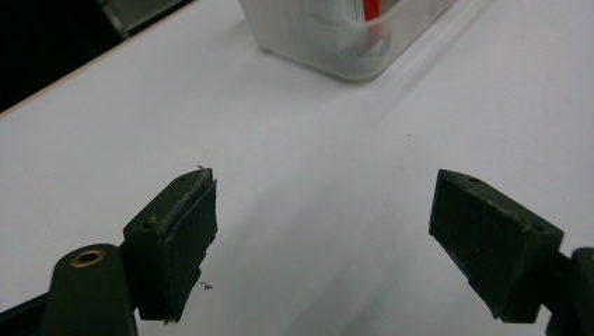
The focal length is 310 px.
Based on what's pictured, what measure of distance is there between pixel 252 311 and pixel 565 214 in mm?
157

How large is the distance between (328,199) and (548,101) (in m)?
0.152

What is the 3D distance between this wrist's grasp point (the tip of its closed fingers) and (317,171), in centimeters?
7.3

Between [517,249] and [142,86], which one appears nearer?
[517,249]

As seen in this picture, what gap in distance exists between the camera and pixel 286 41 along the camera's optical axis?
23.9 cm

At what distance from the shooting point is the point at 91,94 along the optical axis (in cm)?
28.9

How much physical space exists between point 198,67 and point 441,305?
0.872 ft

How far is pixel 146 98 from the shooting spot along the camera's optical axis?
0.879ft

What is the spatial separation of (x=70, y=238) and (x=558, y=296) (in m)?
0.234

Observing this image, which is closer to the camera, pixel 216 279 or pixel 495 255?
pixel 495 255

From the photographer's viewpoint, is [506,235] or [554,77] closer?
[506,235]

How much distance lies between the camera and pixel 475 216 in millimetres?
80

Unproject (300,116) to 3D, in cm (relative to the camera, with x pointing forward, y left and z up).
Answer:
(21.8, -0.2, 3.7)

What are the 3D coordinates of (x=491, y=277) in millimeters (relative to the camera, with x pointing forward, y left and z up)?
(75, -48, -27)

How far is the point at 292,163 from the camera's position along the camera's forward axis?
193 mm

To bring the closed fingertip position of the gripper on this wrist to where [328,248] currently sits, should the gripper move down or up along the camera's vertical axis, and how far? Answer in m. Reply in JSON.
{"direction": "down", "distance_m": 0.034}

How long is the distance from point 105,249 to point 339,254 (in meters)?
0.111

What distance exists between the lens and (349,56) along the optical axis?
0.669 ft

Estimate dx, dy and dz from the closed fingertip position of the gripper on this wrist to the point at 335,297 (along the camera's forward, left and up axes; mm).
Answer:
(27, -8, -52)

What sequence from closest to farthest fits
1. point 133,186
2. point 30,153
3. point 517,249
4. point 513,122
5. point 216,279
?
point 517,249 < point 216,279 < point 513,122 < point 133,186 < point 30,153

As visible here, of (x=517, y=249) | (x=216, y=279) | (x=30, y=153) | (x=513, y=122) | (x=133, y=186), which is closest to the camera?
(x=517, y=249)

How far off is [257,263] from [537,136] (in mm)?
174

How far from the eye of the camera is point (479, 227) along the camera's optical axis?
7.8 cm

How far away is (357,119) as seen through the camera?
206 millimetres

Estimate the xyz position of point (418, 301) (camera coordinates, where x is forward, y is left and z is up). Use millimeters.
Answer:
(133, -53, -59)

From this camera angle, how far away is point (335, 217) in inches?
6.53

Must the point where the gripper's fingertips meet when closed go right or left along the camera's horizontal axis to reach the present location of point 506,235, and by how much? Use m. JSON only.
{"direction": "right", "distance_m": 0.039}
